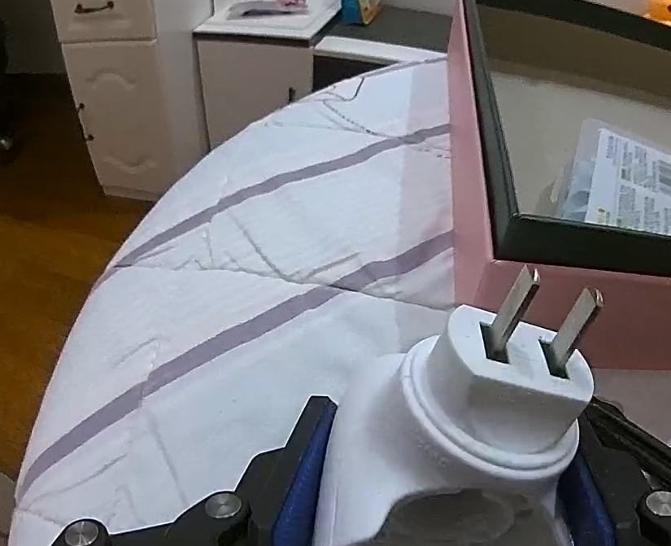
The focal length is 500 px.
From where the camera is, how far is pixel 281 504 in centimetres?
7.7

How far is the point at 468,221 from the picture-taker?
0.157 meters

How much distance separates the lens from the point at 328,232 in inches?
7.42

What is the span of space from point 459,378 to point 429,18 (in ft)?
4.308

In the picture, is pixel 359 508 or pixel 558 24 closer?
pixel 359 508

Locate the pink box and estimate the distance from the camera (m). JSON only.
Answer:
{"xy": [613, 326], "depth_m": 0.131}

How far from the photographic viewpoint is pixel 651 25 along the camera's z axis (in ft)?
0.831

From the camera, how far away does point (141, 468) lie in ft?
0.413

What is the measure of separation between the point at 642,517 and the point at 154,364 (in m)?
0.136

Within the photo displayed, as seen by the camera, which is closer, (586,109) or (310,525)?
(310,525)

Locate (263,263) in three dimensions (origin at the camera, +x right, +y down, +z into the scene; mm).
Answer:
(-26, -3, 177)

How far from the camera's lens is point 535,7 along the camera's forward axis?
0.265m

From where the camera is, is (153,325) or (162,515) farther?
(153,325)

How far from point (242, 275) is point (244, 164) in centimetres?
6.6

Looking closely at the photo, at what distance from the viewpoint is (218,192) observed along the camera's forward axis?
0.204 metres

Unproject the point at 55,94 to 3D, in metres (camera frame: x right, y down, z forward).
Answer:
(-1.174, -0.702, 1.727)

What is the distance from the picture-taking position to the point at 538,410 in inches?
2.96

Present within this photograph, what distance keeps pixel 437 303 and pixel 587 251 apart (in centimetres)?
6.1

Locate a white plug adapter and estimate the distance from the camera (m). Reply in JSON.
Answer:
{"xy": [475, 428], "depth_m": 0.077}
